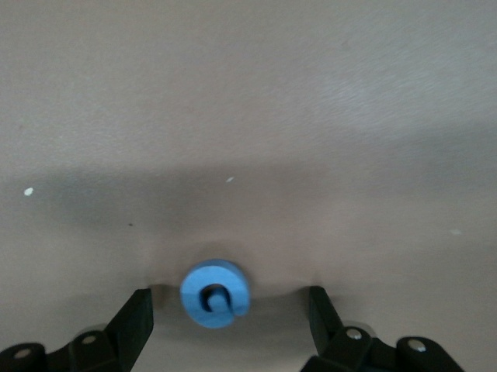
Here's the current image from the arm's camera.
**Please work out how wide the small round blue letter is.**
The width of the small round blue letter is 33mm.

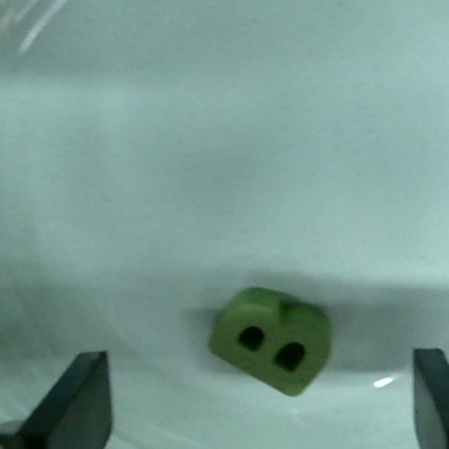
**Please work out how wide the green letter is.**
The width of the green letter is 32mm.

